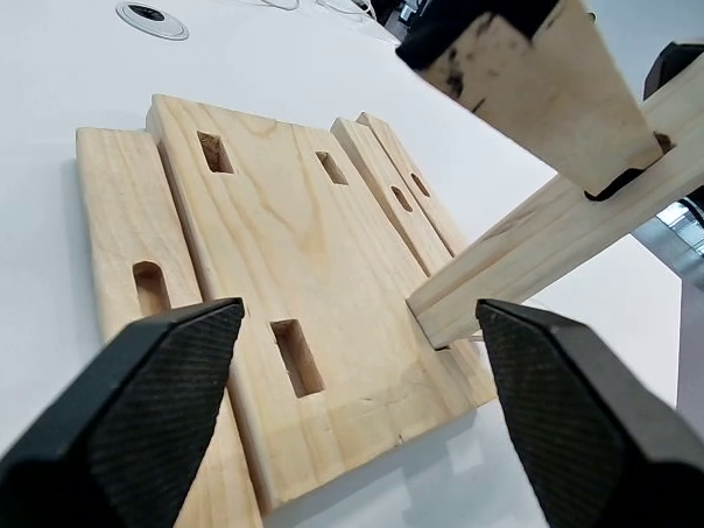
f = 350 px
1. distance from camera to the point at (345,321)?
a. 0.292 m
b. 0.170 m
b
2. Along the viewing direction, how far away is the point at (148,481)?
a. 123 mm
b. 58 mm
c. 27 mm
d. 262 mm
b
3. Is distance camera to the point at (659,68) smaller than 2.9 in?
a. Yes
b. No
b
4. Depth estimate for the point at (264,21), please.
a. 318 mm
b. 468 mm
b
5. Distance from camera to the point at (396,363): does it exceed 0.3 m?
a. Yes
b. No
b
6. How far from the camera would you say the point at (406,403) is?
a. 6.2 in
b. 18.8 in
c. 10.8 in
a
